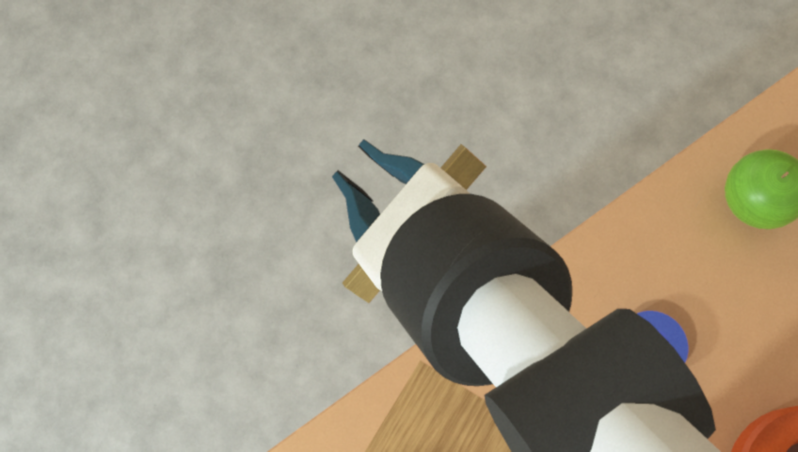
Question: How far away from the viewer does point column 726, row 198 sit?
Answer: 80.9 cm

Question: Estimate how far from the lens point column 419, row 130 is.
Answer: 178.3 cm

Question: So how far is point column 540, row 297 from point column 525, row 121?
Answer: 148.6 cm

